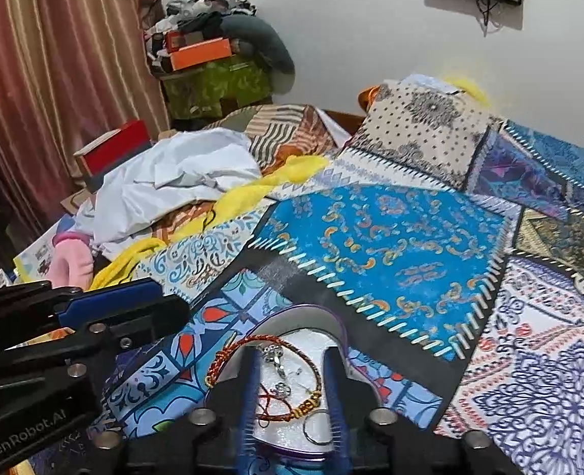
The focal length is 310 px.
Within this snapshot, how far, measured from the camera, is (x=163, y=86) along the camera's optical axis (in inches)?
58.99

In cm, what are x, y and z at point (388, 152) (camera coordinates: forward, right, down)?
(52.6, 17.0, -15.4)

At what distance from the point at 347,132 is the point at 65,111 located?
140.9cm

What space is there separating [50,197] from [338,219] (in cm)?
158.9

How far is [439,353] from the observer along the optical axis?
0.650 ft

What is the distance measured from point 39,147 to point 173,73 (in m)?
0.761

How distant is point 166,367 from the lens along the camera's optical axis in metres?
0.209

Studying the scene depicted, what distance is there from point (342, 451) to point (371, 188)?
299 millimetres

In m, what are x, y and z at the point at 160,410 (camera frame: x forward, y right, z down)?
(0.178, -0.092, 0.116)

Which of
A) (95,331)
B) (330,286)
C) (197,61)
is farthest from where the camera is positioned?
(197,61)

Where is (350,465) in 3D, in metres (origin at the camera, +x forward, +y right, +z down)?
(0.058, 0.014, 0.052)

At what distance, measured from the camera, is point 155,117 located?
1553 mm

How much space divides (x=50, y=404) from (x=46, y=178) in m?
1.659

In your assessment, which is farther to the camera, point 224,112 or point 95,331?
point 224,112

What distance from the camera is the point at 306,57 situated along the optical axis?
146.8 cm

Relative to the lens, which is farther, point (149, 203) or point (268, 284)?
point (149, 203)

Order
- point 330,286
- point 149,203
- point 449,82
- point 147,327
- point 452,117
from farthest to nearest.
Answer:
point 449,82 > point 149,203 > point 452,117 > point 330,286 > point 147,327

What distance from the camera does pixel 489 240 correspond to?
0.953ft

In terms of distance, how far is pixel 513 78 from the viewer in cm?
94.1

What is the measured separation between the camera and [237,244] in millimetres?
308

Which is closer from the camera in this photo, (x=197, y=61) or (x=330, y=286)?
(x=330, y=286)

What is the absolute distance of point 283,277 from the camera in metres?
0.254

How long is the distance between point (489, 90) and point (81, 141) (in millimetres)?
1973
